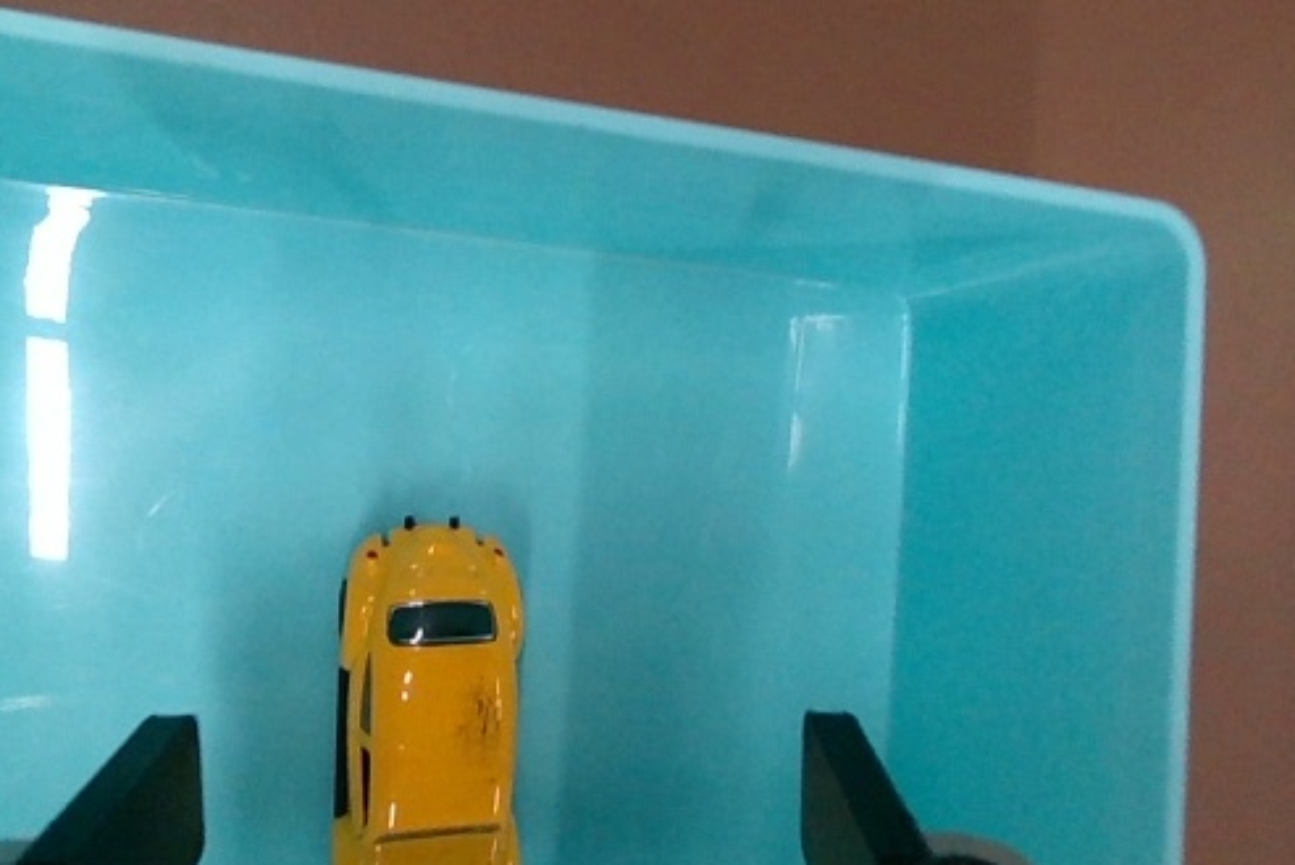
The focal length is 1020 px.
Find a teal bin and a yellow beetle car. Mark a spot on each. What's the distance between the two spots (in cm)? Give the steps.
Teal bin: at (106, 322), depth ≈ 26.1 cm
Yellow beetle car: at (429, 600), depth ≈ 24.3 cm
Gap across the image ≈ 10.9 cm
Depth gap = 26.1 - 24.3 = 1.8 cm
Distance = √(gap across the image² + depth gap²) = √(10.9² + 1.8²) = 11.0 cm
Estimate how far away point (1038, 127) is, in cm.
34.5
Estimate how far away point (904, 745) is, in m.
0.304
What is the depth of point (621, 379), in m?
0.297
